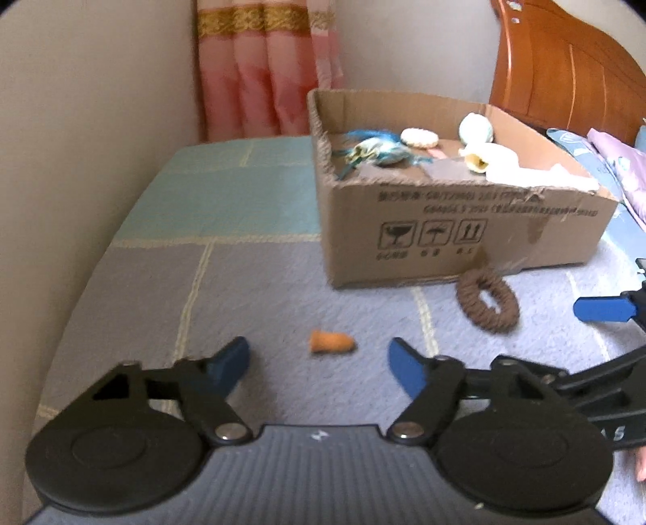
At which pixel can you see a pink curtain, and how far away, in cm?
[267, 73], 51.0 cm

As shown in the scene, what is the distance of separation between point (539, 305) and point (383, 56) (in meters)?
0.988

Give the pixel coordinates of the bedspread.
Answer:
[283,283]

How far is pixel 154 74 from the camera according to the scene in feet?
1.041

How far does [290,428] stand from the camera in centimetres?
6.2

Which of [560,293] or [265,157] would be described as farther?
[265,157]

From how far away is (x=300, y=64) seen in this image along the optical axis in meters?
0.515

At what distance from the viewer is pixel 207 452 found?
0.173 ft

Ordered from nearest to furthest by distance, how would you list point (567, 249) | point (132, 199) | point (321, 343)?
point (321, 343), point (567, 249), point (132, 199)

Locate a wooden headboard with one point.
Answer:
[565, 69]

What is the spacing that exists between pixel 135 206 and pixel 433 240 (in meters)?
0.281

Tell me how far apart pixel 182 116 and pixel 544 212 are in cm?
54.9

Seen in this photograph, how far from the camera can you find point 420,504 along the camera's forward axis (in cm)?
3.8

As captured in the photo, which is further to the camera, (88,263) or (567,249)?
(88,263)

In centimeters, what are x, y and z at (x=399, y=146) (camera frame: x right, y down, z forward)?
(7.7, -12.4, 27.3)

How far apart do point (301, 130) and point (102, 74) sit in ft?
1.521

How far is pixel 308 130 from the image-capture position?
61.8 centimetres

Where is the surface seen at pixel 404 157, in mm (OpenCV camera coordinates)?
(83, -114, 275)

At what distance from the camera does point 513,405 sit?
61 millimetres

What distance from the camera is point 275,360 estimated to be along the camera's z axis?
15.6 centimetres
